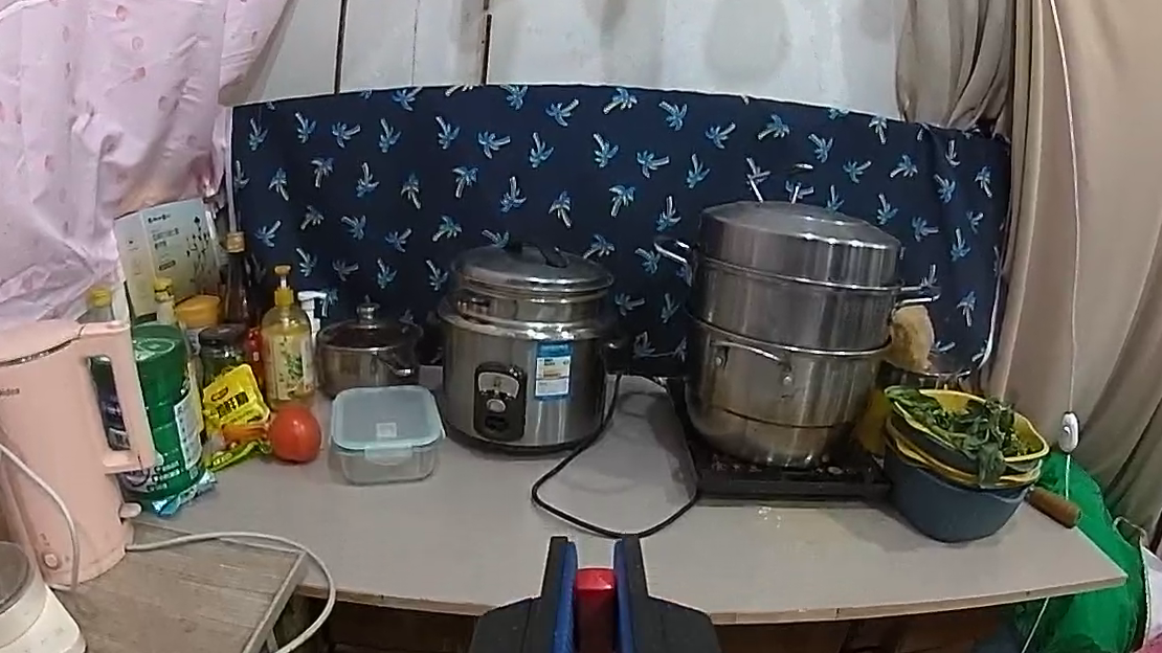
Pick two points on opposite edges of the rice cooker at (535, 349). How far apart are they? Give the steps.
True span ~ 22.9 cm
Edges: (443, 346), (606, 352)
Span in the image = sqrt((606 - 443)**2 + (352 - 346)**2) = 163 px
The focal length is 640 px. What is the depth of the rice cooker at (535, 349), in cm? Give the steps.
Depth = focal length * true span / span in the image = 640 * 22.9 / 163 = 89.9 cm
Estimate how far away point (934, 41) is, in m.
0.994
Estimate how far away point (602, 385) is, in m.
0.950
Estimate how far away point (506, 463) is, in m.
0.891
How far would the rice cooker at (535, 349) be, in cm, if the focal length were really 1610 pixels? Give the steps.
Depth = focal length * true span / span in the image = 1610 * 22.9 / 163 = 226.2 cm
